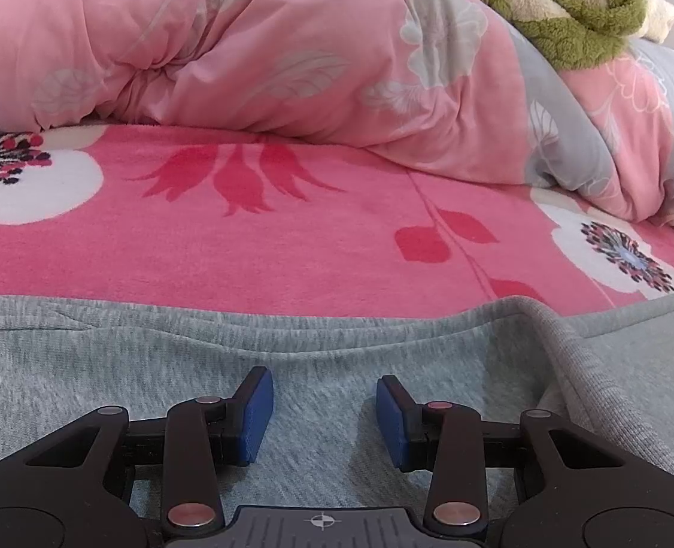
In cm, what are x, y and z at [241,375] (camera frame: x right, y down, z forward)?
(-3.4, 3.6, 15.4)

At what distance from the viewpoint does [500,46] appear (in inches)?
14.19

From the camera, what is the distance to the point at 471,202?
1.285 ft

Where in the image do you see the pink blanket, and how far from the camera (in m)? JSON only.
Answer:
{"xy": [263, 245], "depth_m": 0.247}

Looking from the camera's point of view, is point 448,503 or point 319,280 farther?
point 319,280

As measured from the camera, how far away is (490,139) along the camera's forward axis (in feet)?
1.305

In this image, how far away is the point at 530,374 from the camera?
17.8 cm

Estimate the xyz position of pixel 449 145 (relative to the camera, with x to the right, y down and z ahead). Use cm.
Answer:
(10.5, -11.9, 39.6)

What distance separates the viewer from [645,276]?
1.289ft

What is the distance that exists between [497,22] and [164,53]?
0.979 feet

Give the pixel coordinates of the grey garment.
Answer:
[263,359]

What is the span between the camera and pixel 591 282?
342 millimetres

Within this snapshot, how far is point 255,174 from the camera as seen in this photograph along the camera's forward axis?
0.315 meters

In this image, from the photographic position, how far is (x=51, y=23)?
21.6 cm

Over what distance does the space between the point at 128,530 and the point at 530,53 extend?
18.21 inches

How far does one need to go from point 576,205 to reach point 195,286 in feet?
1.530

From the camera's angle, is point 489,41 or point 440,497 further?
point 489,41

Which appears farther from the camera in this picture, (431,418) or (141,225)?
(141,225)

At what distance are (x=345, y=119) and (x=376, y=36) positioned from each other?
0.247 feet
